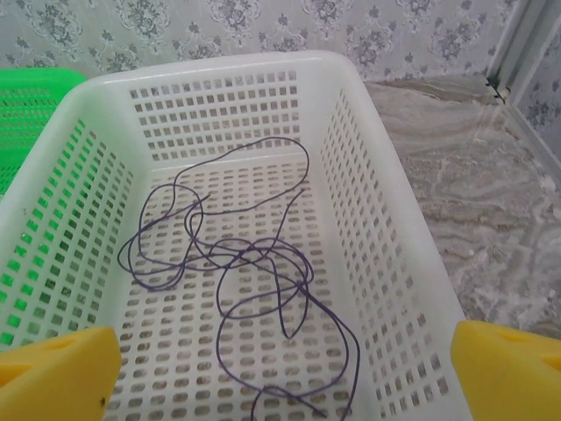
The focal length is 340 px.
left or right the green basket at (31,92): left
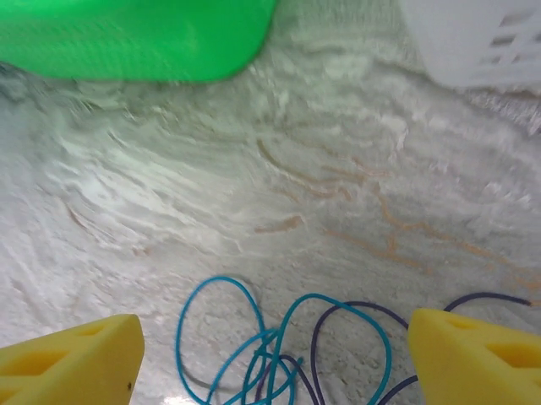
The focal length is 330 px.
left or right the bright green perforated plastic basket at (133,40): left
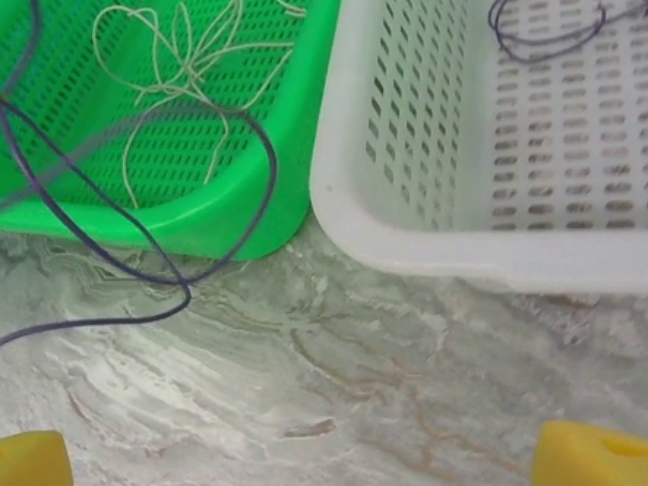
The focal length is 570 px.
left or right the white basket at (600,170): right
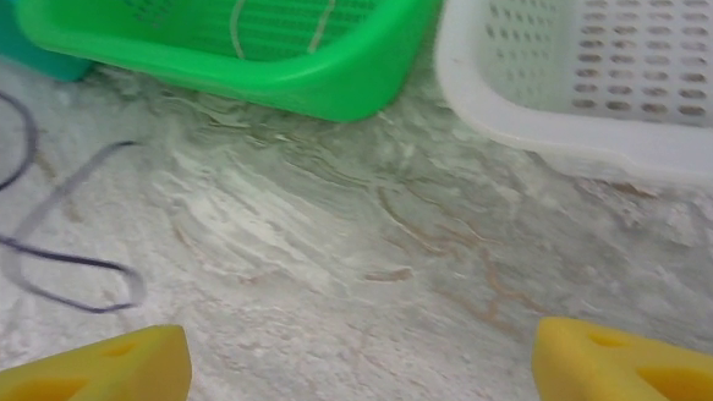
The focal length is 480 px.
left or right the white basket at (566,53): right
